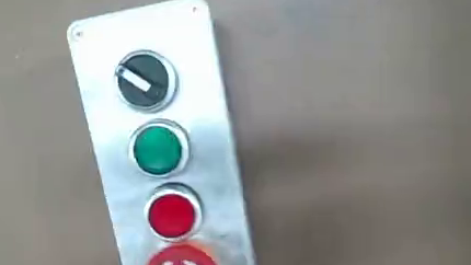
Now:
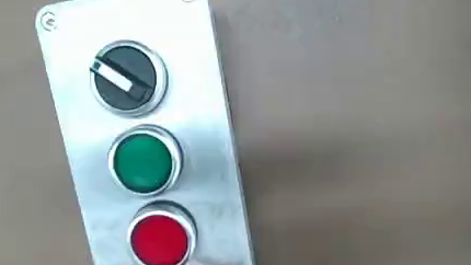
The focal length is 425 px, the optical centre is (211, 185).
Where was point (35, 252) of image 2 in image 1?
[59, 231]
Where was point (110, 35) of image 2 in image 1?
[130, 45]
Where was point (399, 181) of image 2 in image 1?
[377, 166]
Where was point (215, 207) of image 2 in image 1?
[217, 188]
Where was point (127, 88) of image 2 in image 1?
[145, 88]
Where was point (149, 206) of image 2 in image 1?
[163, 186]
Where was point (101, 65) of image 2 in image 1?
[124, 70]
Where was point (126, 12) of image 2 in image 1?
[143, 26]
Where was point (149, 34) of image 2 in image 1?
[162, 44]
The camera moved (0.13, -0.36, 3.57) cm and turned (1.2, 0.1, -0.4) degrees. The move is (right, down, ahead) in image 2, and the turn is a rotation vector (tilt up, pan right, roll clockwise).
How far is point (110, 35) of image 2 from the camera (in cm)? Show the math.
Same point in image 1: (130, 45)
Lens distortion: small
With the camera's turn undone = (130, 45) rotated by (-1.2, -0.1, 0.4) degrees = (131, 54)
Parallax in x = 131 - 110 = 21 px
Pixels from centre = 131 - 211 = -80 px
Depth = (focal length * move right - pixels from centre * move ahead) / parallax = (425 * 0.13 - (-80) * 3.57) / 21 = (55.25 - (-285.6)) / 21 = 340.85 / 21 = 16.2 cm
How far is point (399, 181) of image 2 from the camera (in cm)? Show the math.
Same point in image 1: (377, 166)
Lens distortion: small
With the camera's turn undone = (377, 166) rotated by (-1.2, -0.1, 0.4) degrees = (376, 176)
Parallax in x = 376 - 399 = -23 px
Pixels from centre = 376 - 211 = 165 px
Depth = (focal length * move right - pixels from centre * move ahead) / parallax = (425 * 0.13 - 165 * 3.57) / (-23) = (55.25 - 589.05) / (-23) = -533.8 / (-23) = 23.2 cm
